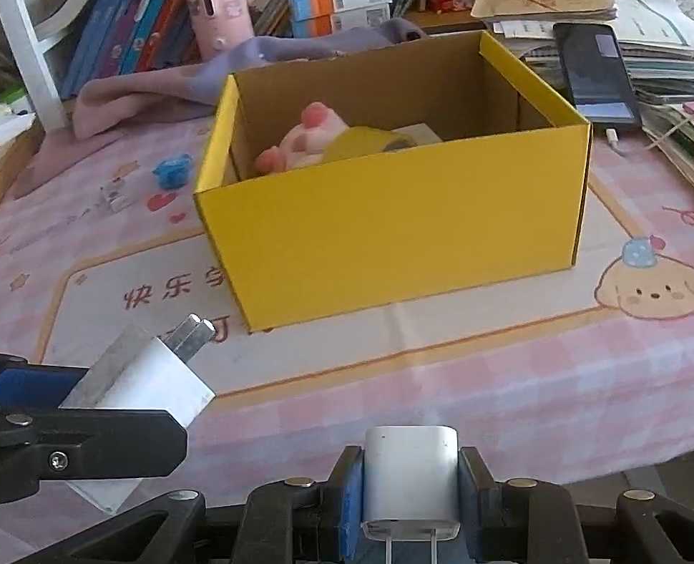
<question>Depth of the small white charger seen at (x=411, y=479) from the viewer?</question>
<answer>I'd estimate 0.125 m.</answer>
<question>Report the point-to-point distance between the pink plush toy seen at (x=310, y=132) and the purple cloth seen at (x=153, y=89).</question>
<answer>About 0.375 m, straight-line.</answer>
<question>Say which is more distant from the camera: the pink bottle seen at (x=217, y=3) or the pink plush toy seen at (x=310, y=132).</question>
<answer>The pink bottle, it's more distant.</answer>
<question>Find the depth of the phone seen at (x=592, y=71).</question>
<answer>Around 0.521 m.</answer>
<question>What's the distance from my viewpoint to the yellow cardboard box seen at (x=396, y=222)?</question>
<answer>Maybe 0.327 m.</answer>
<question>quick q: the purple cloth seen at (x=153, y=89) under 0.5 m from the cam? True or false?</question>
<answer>False</answer>
